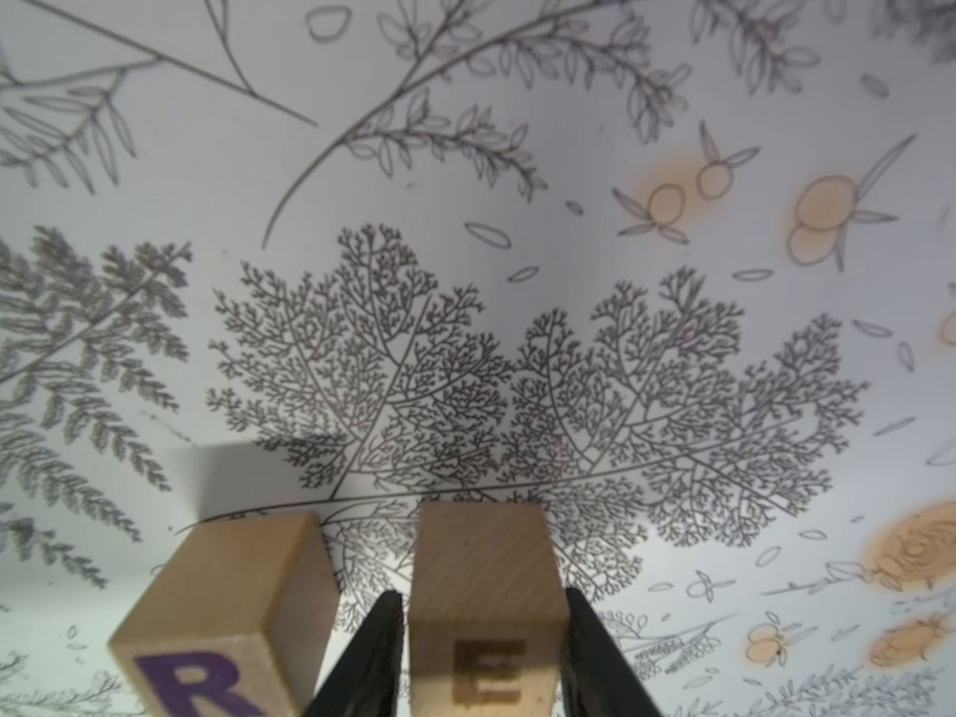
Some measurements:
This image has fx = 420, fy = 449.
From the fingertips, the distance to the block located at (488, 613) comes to 2 centimeters.
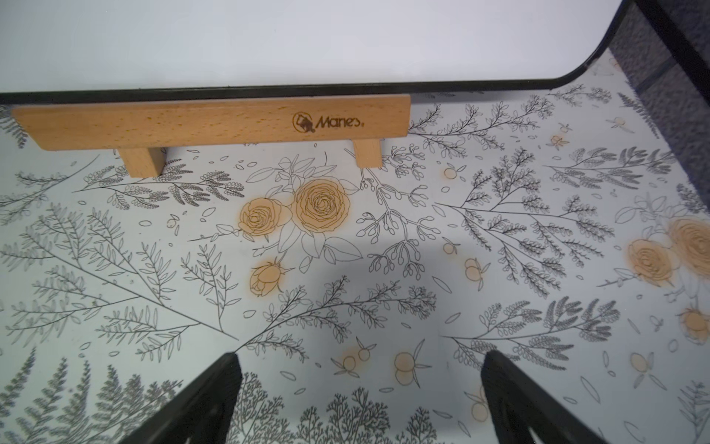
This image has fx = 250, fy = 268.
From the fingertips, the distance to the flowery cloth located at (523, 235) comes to 14 centimeters.
